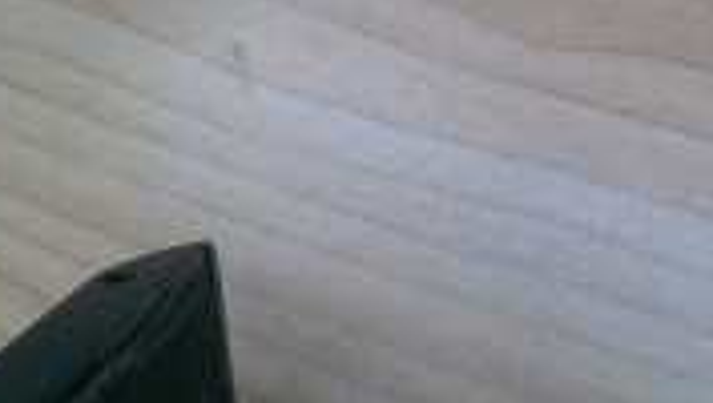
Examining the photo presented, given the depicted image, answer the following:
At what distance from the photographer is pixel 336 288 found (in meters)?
0.112

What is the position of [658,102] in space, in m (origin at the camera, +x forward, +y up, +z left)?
(0.117, 0.014, -0.042)

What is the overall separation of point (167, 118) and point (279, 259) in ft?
0.093

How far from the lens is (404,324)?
10.8cm

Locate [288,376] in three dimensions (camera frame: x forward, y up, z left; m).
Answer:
(0.107, -0.021, 0.008)

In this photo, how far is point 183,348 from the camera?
3.20 inches

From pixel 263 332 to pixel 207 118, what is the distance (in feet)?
0.109

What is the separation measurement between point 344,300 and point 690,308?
43 millimetres

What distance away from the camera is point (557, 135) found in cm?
11.7

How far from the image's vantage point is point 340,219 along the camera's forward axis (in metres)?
0.116

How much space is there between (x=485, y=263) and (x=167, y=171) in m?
0.045

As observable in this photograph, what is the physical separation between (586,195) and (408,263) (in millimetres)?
25

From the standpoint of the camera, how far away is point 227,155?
0.124 meters

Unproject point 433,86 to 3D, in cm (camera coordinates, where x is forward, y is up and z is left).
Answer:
(12.4, 1.6, -1.1)

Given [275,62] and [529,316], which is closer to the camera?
[529,316]

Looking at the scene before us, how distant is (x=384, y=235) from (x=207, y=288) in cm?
3.2

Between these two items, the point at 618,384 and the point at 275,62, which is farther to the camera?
the point at 275,62

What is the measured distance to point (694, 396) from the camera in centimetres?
9.7

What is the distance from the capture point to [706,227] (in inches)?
4.19

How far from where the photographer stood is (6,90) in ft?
0.444
